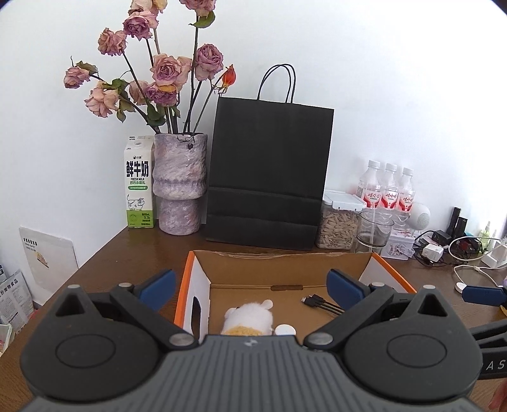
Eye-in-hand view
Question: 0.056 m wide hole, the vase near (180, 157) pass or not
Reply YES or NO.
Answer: NO

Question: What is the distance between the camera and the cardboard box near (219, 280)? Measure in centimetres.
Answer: 37.9 cm

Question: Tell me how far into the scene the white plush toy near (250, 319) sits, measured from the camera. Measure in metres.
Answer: 0.255 m

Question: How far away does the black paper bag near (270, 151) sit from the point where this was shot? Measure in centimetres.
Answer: 48.9 cm

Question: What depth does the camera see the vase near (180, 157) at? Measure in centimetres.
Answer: 48.3 cm

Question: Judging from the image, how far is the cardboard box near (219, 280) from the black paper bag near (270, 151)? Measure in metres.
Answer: 0.282 m

